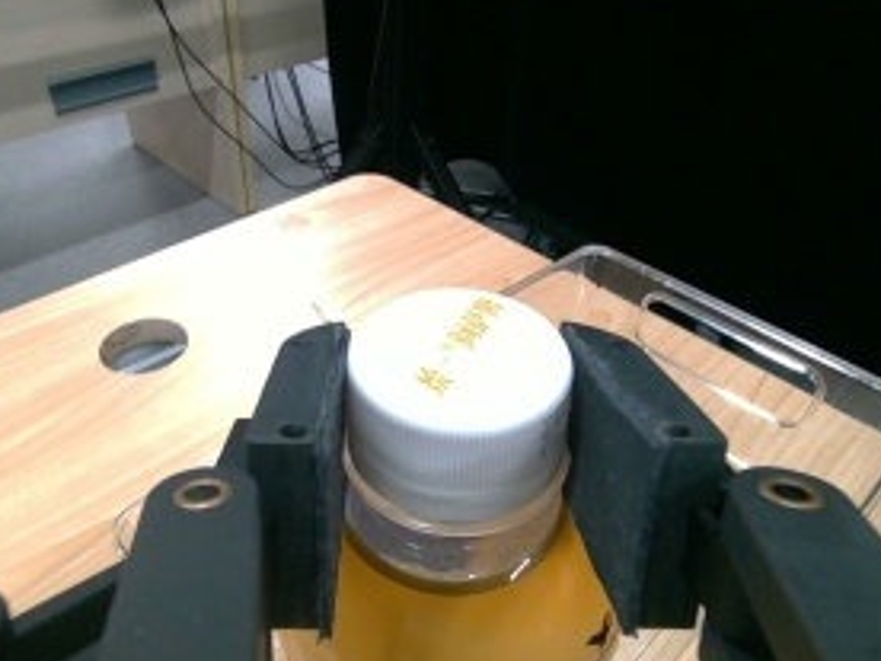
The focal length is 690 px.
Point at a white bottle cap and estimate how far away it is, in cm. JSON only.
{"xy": [458, 356], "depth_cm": 8.3}
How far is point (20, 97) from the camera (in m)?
1.244
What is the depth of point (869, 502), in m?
0.218
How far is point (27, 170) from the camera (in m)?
1.849
